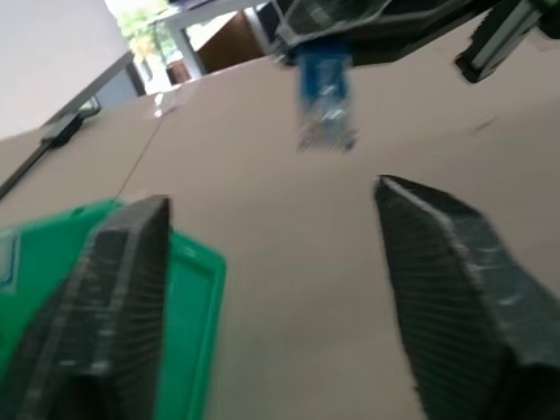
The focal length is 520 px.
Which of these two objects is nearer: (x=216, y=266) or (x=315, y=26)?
(x=315, y=26)

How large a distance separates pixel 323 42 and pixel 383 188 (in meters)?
0.032

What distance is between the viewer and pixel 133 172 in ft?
1.576

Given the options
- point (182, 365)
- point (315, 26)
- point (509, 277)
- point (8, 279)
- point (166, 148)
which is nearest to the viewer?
point (509, 277)

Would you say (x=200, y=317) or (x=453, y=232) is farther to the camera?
(x=200, y=317)

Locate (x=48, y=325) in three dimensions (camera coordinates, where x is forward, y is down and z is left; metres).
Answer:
(0.062, 0.014, 0.029)

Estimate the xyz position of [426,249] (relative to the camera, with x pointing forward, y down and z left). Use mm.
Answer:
(82, 6, -22)

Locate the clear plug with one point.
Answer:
(326, 114)

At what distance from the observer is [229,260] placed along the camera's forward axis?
0.303 metres

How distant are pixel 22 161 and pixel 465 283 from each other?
2.171ft

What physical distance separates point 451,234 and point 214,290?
182 millimetres

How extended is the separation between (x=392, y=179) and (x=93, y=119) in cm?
65.4

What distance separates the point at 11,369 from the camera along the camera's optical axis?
6.1 centimetres

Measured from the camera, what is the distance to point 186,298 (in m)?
0.235

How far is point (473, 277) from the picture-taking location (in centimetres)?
6.8

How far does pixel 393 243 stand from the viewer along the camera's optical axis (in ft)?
0.321

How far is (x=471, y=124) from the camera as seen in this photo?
0.334m

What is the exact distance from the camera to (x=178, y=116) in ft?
1.868
